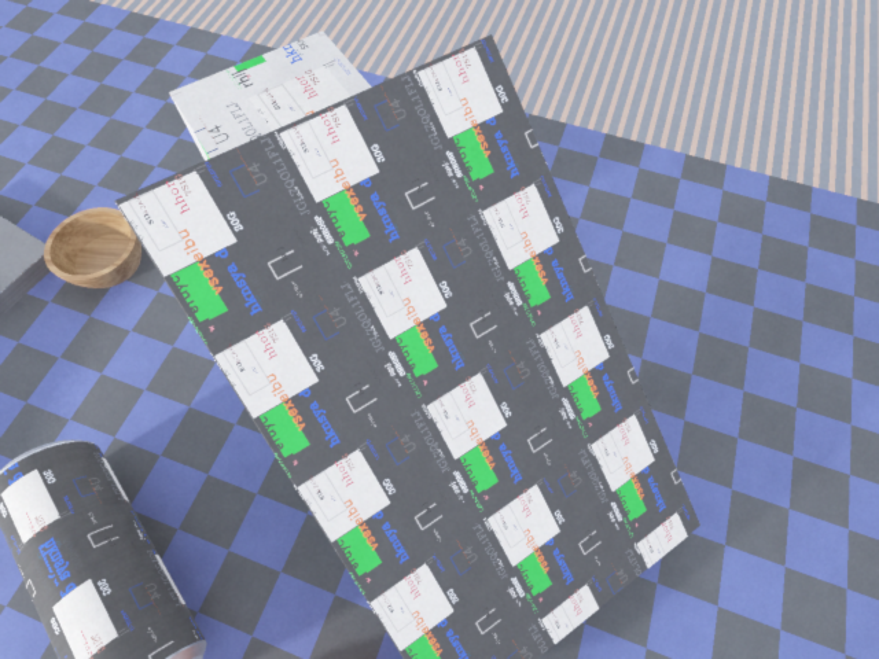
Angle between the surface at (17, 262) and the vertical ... 90 degrees
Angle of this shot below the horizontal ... 64 degrees
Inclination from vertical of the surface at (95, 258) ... 90 degrees
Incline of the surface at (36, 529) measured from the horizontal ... 8 degrees
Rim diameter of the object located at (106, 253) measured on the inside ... 5.3 cm
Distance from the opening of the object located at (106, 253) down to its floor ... 1.9 cm
